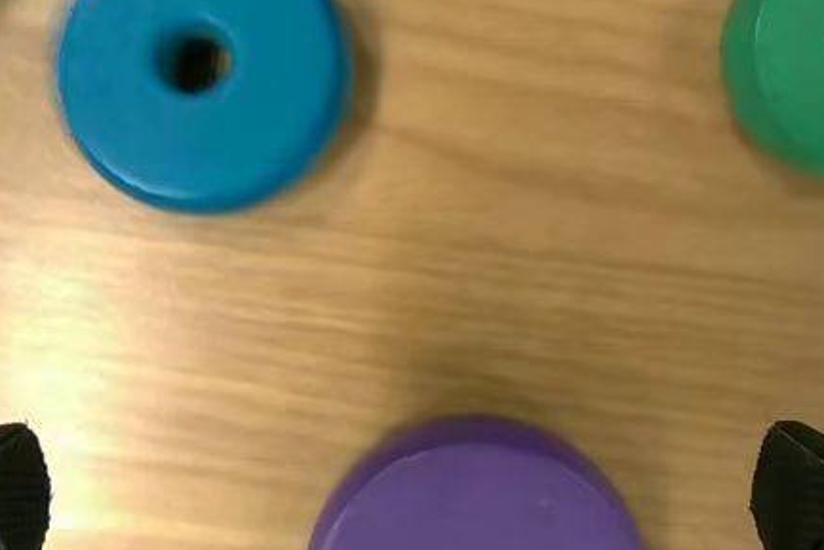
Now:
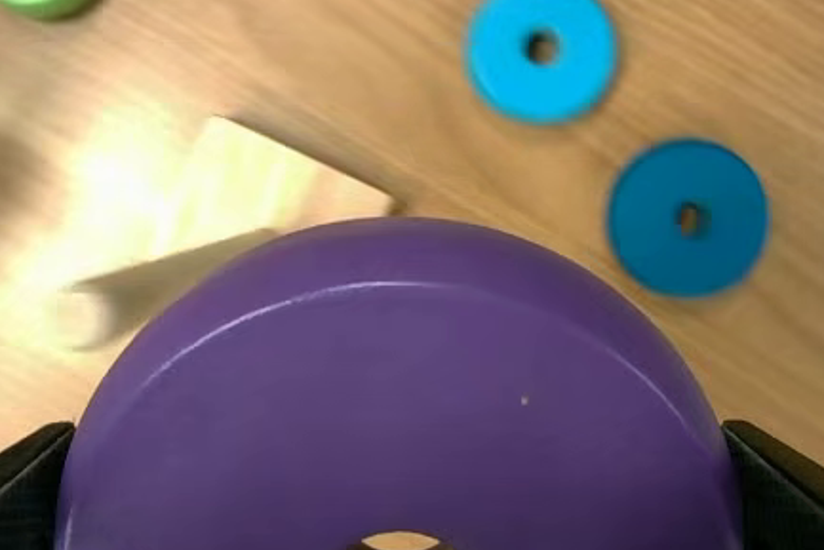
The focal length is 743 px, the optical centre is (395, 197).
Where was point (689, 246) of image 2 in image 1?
[203, 107]
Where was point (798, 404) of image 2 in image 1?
[557, 294]
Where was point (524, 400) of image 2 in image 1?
moved
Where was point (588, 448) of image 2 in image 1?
moved
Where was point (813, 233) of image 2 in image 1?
[451, 2]
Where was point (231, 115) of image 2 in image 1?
out of view
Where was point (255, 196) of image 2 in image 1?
out of view
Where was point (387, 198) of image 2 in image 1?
out of view
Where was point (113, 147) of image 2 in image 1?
out of view
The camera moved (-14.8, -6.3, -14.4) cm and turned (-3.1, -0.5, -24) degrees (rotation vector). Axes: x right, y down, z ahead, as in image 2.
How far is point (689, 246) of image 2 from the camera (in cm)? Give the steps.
In image 1: (203, 107)
Lens distortion: small
Without the rotation = (203, 107) rotated by (3.1, 0.5, 24) degrees = (270, -3)
Disparity in x = 270 - 689 = -419 px
Pixels from centre = 270 - 395 = -125 px
Depth = (focal length * move right - pixels from centre * move ahead) / disparity = (743 * (-14.8) - (-125) * (-14.4)) / (-419) = (-10996.4 - 1800) / (-419) = -12796.4 / (-419) = 30.5 cm
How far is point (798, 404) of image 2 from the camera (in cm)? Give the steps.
In image 1: (557, 294)
Lens distortion: small
Without the rotation = (557, 294) rotated by (3.1, 0.5, 24) degrees = (517, 313)
Disparity in x = 517 - 798 = -281 px
Pixels from centre = 517 - 395 = 122 px
Depth = (focal length * move right - pixels from centre * move ahead) / disparity = (743 * (-14.8) - 122 * (-14.4)) / (-281) = (-10996.4 - (-1756.8)) / (-281) = -9239.6 / (-281) = 32.9 cm
